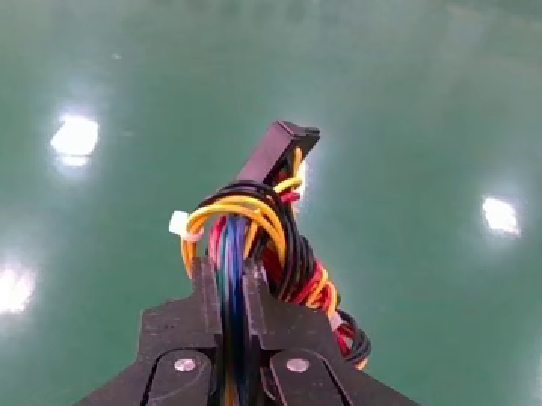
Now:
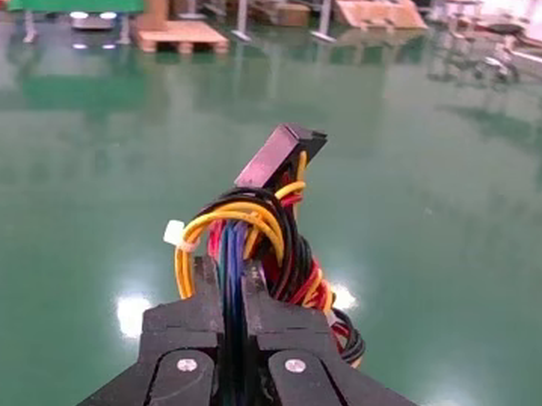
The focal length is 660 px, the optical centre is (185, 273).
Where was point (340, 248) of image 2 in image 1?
[524, 177]
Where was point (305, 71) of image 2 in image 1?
out of view
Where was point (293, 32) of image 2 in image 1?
out of view
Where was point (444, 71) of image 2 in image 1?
out of view
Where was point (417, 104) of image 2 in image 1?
out of view
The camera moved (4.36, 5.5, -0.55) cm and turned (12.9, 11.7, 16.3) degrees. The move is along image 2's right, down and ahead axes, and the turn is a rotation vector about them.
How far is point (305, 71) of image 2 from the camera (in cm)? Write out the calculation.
Match in image 1: out of view, so can't triangulate
Estimated depth ≈ 584.1 cm
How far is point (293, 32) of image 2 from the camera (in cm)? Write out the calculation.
Match in image 1: out of view, so can't triangulate
Estimated depth ≈ 754.8 cm
